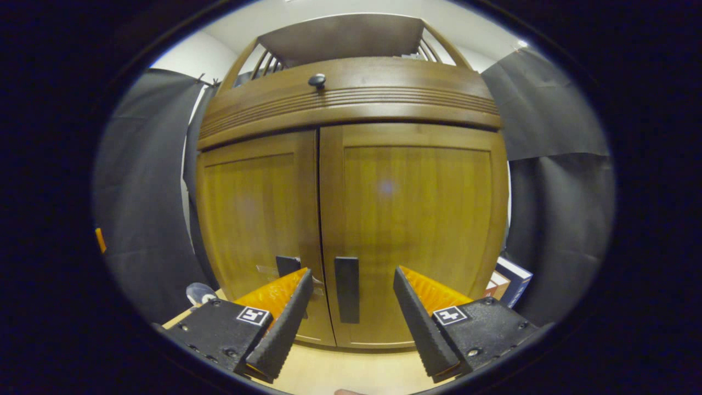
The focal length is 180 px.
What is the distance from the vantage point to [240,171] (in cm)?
22.7

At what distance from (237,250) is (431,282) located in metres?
0.300

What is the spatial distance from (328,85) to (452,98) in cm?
17.1

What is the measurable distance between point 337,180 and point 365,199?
0.144ft

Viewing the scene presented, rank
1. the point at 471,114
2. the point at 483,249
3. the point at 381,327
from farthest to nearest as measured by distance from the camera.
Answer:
1. the point at 381,327
2. the point at 483,249
3. the point at 471,114

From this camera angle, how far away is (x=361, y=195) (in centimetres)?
21.5

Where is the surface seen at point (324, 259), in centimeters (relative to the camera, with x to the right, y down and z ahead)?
(-3.9, 9.3, 23.5)

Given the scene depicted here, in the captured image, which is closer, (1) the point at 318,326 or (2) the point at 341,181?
(2) the point at 341,181

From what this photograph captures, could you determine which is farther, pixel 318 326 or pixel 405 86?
pixel 318 326

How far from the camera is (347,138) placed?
8.01 inches

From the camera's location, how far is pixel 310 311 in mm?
262

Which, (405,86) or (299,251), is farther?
(299,251)

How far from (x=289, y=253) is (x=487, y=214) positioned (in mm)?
297

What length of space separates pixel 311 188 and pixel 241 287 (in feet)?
0.963

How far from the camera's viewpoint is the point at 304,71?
194 mm

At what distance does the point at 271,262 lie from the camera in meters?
0.246

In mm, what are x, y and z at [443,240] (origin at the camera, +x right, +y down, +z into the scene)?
(125, 59, 210)

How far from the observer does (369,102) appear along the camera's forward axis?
189 mm

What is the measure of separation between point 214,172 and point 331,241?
24.2cm

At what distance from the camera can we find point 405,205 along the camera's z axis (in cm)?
21.0

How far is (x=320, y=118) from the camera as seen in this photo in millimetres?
195

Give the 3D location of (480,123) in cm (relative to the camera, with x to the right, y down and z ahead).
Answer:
(17.1, -11.9, 16.5)

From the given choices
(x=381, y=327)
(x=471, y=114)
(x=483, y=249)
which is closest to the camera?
(x=471, y=114)
